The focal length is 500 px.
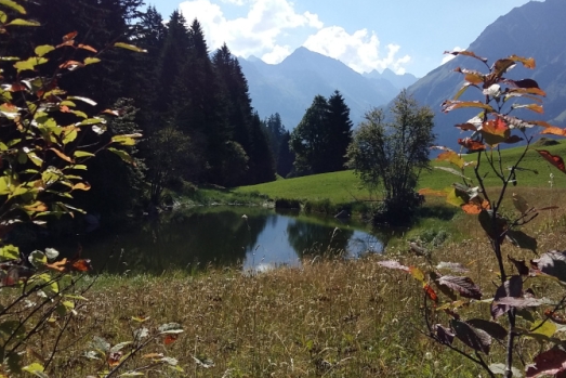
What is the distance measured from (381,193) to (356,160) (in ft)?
12.3

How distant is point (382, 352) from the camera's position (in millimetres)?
3583

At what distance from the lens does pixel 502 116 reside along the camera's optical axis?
118 cm

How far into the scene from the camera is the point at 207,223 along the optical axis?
948 inches

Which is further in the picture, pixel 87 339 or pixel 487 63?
pixel 87 339

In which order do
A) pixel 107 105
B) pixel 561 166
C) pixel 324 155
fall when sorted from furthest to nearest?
pixel 324 155
pixel 107 105
pixel 561 166

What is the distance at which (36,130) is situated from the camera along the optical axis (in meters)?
1.59

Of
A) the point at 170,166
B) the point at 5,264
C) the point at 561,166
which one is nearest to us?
the point at 561,166

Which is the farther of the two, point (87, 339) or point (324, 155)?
point (324, 155)

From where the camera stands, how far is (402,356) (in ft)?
11.8

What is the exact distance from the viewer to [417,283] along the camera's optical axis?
508cm

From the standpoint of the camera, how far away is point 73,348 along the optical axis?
3.80 m

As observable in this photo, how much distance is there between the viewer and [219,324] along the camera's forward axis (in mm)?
4326

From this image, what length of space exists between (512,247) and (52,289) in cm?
647

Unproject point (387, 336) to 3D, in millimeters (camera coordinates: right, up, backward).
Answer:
(817, -1146, -3888)

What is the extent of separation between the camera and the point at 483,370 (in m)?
3.20

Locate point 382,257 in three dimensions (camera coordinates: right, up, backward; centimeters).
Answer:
(146, -100, -732)

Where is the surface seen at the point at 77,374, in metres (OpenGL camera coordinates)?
(-1.34, -1.21, -3.21)

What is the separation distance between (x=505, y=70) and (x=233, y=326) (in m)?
3.42

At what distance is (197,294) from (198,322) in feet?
3.48

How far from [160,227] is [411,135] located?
12.8 m

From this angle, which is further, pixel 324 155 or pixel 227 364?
pixel 324 155

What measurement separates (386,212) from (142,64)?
1654 cm
